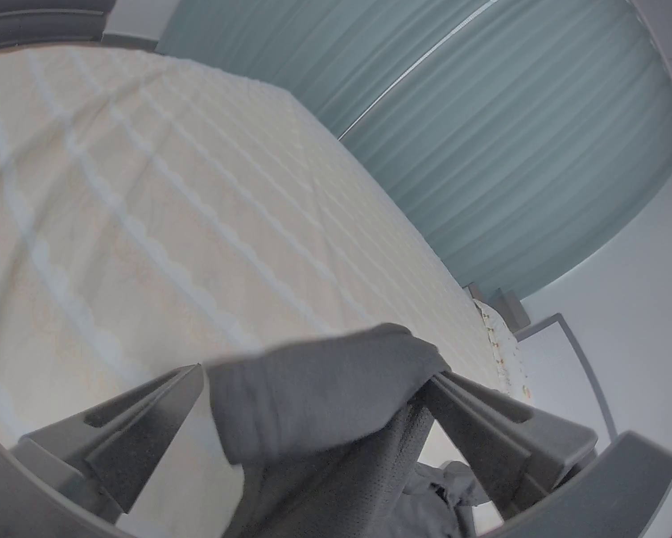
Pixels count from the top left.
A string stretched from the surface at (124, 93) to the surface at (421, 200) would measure 54.1 in.
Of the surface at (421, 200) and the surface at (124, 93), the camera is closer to the surface at (124, 93).
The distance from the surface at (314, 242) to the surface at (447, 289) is 28.9 in.
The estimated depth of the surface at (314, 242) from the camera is 13.2 in.
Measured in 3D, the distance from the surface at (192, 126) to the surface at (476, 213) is 57.4 in.
